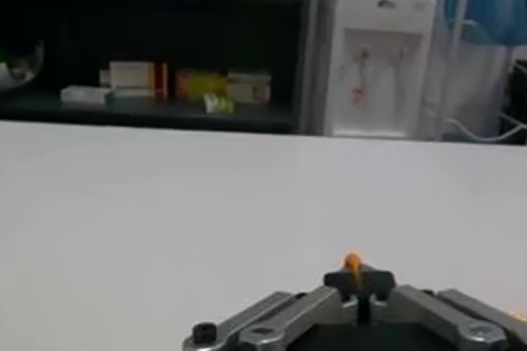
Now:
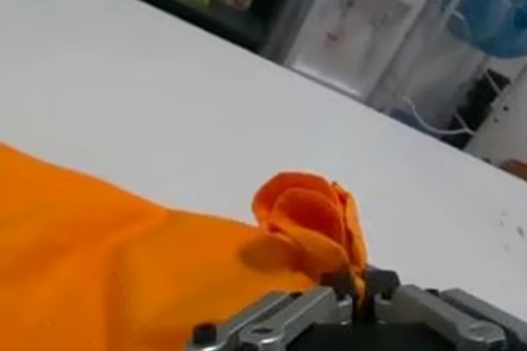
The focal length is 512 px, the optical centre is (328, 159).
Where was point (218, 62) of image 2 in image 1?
[290, 158]
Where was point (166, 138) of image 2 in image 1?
[283, 253]
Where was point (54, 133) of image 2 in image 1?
[182, 293]
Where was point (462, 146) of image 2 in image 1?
[523, 141]
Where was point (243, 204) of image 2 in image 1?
hidden
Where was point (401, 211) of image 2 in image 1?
out of view
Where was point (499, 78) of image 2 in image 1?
out of view
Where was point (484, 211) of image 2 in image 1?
out of view
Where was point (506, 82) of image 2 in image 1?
out of view
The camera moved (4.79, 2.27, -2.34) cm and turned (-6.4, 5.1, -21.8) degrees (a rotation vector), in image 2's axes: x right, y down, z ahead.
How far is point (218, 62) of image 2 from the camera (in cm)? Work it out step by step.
In image 1: (290, 158)
Lens distortion: small
With the camera's turn undone = (290, 158) rotated by (6.4, -5.1, 21.8) degrees = (258, 79)
Disparity in x = 258 − 218 = 40 px
Pixels from centre = 258 − 328 = -70 px
Depth = (focal length × move right − pixels from centre × move ahead) / disparity = (512 × 4.79 − (-70) × (-2.34)) / 40 = (2452.48 − 163.8) / 40 = 2288.68 / 40 = 57.2 cm
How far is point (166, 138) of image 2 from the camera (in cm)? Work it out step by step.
In image 1: (283, 253)
Lens distortion: small
With the camera's turn undone = (283, 253) rotated by (6.4, -5.1, 21.8) degrees = (217, 165)
Disparity in x = 217 − 166 = 51 px
Pixels from centre = 217 − 328 = -111 px
Depth = (focal length × move right − pixels from centre × move ahead) / disparity = (512 × 4.79 − (-111) × (-2.34)) / 51 = (2452.48 − 259.74) / 51 = 2192.74 / 51 = 43.0 cm
